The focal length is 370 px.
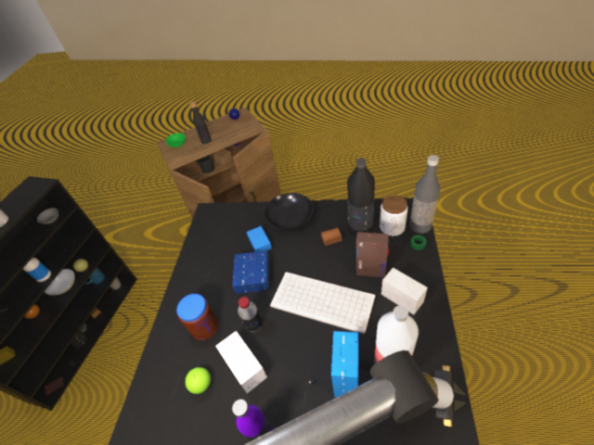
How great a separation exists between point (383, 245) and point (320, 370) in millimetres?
394

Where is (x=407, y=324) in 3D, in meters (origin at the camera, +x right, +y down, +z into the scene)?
(0.236, 0.216, 0.779)

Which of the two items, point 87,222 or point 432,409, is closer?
point 432,409

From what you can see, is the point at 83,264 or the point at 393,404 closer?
the point at 393,404

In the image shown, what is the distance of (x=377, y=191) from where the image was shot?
2.578m

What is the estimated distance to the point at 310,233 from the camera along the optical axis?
1.349m

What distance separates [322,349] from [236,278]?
357 millimetres

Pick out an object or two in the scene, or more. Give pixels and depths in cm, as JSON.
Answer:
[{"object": "box", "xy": [344, 362], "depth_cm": 85.8}, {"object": "jar", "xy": [393, 215], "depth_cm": 121.5}, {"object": "bottle", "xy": [425, 198], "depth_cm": 116.7}]

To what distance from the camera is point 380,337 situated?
32.06 inches

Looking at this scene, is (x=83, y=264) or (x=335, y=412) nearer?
(x=335, y=412)

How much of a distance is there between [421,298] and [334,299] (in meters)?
0.257

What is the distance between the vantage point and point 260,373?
0.975m

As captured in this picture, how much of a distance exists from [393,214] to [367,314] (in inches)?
13.58

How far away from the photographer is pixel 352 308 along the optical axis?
1107mm

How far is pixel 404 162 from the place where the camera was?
274.9cm

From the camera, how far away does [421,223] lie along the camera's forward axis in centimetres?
125.3

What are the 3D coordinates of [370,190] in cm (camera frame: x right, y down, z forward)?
(23.1, -10.0, 114.8)

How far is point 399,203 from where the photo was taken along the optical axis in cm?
122.4
